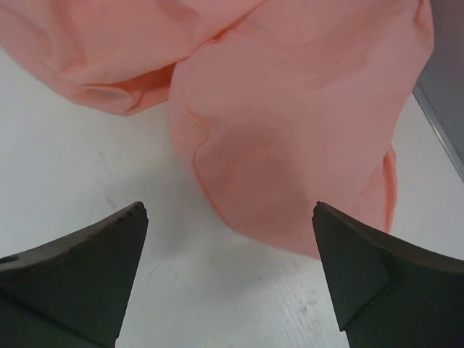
To line the gripper up with the jacket at (290, 131), it needs to move 0.033 m to the right.
Measured from the camera, the jacket at (290, 131) is 0.157 m away.
